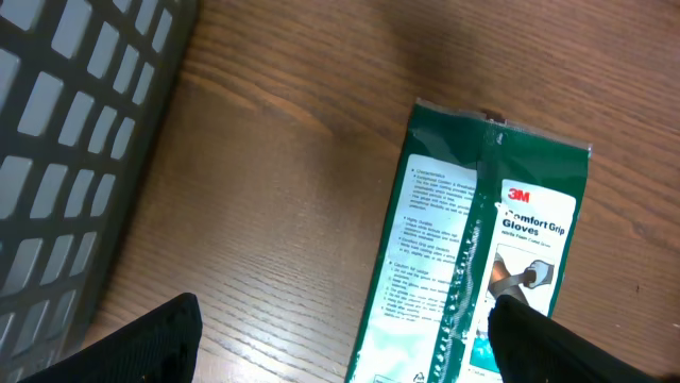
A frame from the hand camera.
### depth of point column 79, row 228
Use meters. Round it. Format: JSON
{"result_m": 0.19}

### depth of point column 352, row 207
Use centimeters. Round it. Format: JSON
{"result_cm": 26}

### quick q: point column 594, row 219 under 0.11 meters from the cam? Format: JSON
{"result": false}

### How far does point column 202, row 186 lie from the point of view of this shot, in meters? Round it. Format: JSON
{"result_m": 0.26}

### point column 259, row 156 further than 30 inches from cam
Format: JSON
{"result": false}

